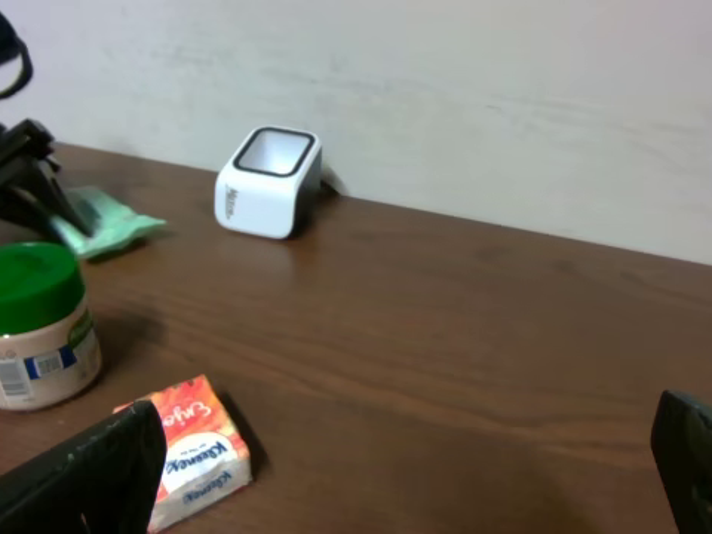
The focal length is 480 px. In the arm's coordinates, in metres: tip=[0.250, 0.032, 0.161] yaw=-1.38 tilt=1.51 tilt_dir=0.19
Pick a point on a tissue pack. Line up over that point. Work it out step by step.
Tissue pack: pixel (196, 447)
Going straight down, the gripper lands: below the image
Offset right in the image: about -0.092 m
Offset up in the image: about 0.102 m
Image right, in the arm's axes = (cos(yaw), sin(yaw)) = (cos(-1.38), sin(-1.38)) = (0.190, -0.982)
Image up, in the arm's axes = (-sin(yaw), cos(yaw)) = (0.982, 0.190)
Move = offset right * image right + offset up * image up = -0.092 * (0.190, -0.982) + 0.102 * (0.982, 0.190) = (0.083, 0.110) m
Target = tip + move = (0.250, 0.032) + (0.083, 0.110) = (0.333, 0.142) m
Length of the move = sqrt(0.083^2 + 0.110^2) = 0.138 m
Lined up before moving (within 0.02 m)? 0.138 >= 0.02, so no
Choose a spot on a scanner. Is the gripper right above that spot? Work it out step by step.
Scanner: pixel (269, 183)
Going straight down, the gripper lands: below the image
Offset right in the image: about -0.129 m
Offset up in the image: about 0.401 m
Image right, in the arm's axes = (cos(yaw), sin(yaw)) = (cos(-1.38), sin(-1.38)) = (0.190, -0.982)
Image up, in the arm's axes = (-sin(yaw), cos(yaw)) = (0.982, 0.190)
Move = offset right * image right + offset up * image up = -0.129 * (0.190, -0.982) + 0.401 * (0.982, 0.190) = (0.369, 0.203) m
Target = tip + move = (0.250, 0.032) + (0.369, 0.203) = (0.619, 0.235) m
Length of the move = sqrt(0.369^2 + 0.203^2) = 0.421 m
Lined up (within 0.02 m)? 0.421 >= 0.02, so no
